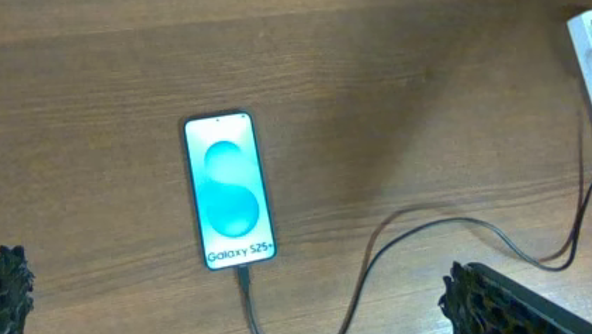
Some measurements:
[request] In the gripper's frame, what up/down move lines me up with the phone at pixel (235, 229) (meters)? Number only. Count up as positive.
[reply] -0.239
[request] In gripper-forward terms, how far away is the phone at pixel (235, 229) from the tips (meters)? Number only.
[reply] 0.310
